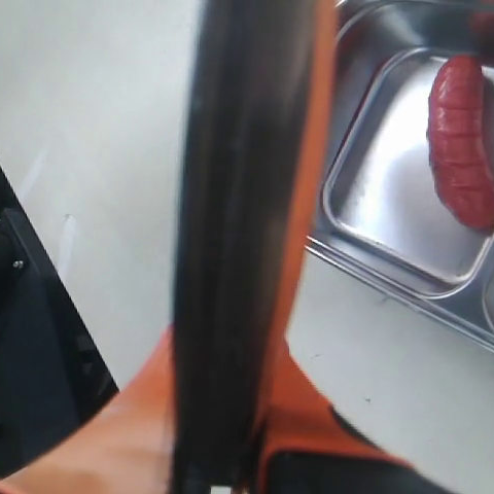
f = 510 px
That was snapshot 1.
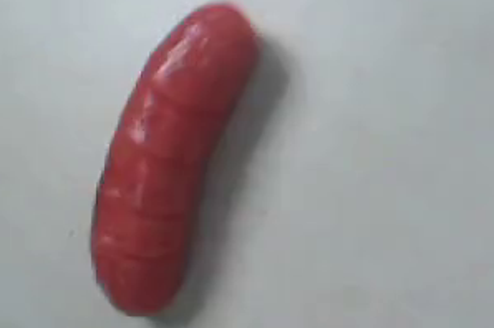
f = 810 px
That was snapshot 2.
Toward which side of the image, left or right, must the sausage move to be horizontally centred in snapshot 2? right
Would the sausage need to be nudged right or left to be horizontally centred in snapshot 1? left
